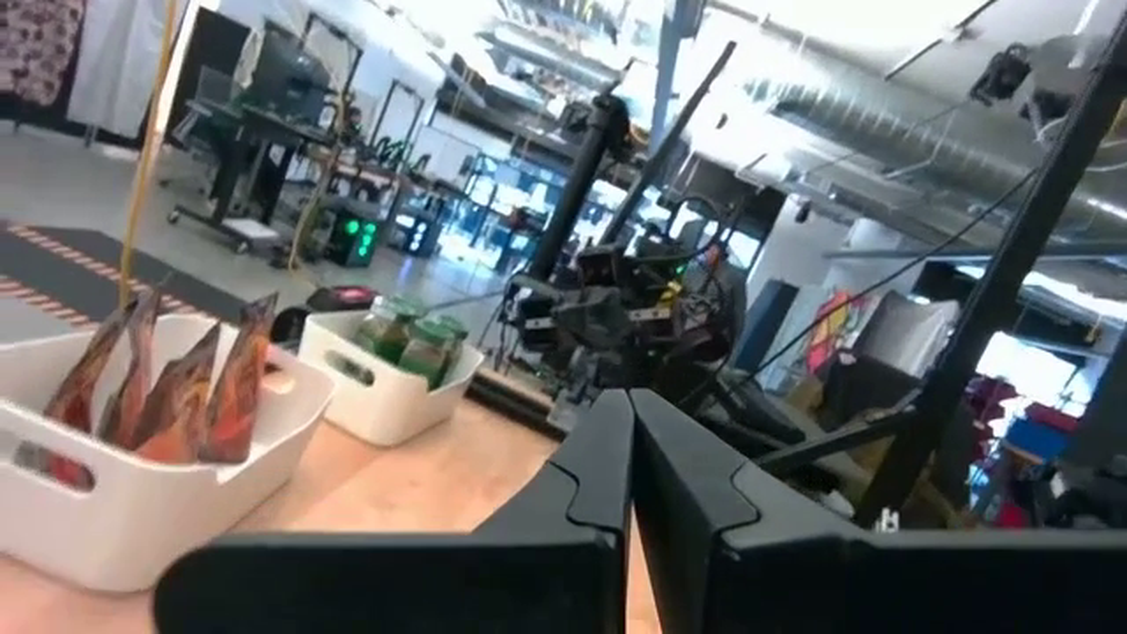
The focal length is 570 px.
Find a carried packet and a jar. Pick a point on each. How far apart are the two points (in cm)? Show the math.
Carried packet: pixel (233, 407), depth ≈ 40.2 cm
Jar: pixel (425, 354), depth ≈ 59.6 cm
Difference across the image ≈ 9.2 cm
Depth difference = 59.6 - 40.2 = 19.4 cm
Straight-line distance = √(difference across the image² + depth difference²) = √(9.2² + 19.4²) = 21.5 cm
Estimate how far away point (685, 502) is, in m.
0.068
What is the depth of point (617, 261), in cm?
62.6
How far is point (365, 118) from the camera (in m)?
4.882
